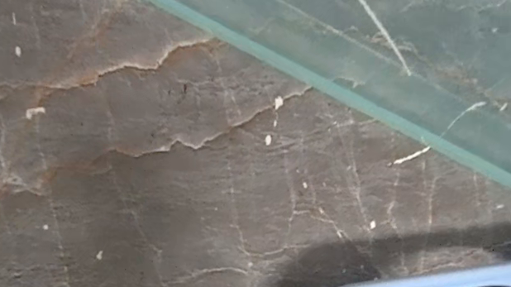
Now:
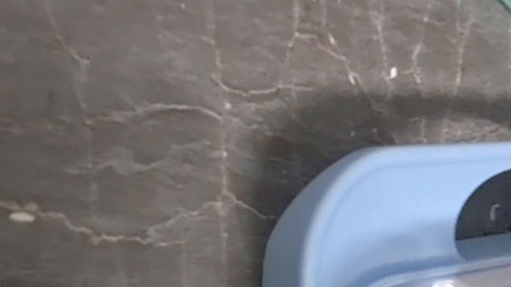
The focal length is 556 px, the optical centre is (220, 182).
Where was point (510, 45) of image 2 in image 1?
[476, 188]
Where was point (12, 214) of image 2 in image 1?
out of view
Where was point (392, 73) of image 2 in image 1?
[371, 225]
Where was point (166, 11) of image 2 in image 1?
[206, 213]
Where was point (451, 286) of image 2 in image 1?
out of view
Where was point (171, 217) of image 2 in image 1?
out of view
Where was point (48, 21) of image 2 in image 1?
[138, 231]
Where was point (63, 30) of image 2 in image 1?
[147, 235]
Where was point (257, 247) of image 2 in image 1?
out of view
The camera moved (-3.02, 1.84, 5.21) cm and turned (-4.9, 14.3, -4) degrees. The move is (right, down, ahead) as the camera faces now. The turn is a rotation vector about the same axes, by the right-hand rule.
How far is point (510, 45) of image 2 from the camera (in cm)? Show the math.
Same point in image 1: (476, 188)
Lens distortion: small, but non-square pixels can throw off triangulation
Depth by eye: about 11.8 cm
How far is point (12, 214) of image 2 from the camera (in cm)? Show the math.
Same point in image 1: out of view, so can't triangulate
Depth by eye: about 7.8 cm
